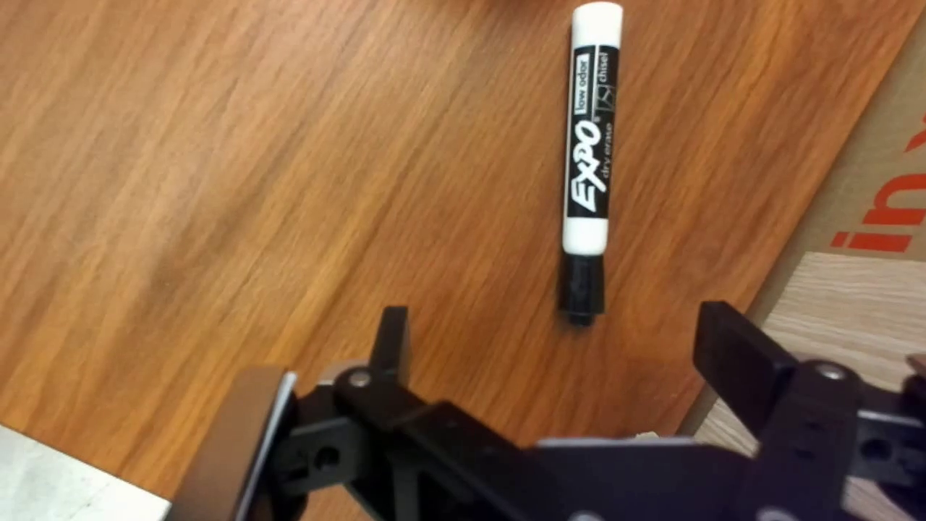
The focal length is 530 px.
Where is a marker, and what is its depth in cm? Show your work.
Pixel: (589, 145)
Edges: (566, 163), (611, 165)
Span in pixels = sqrt((611 - 566)^2 + (165 - 163)^2) = 45 px
Physical span ≈ 1.7 cm
Depth = focal length * physical span / span in pixels = 530 * 1.7 / 45 = 20.0 cm
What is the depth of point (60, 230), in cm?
19.3
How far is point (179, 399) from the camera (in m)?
0.202
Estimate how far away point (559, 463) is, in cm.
8.6
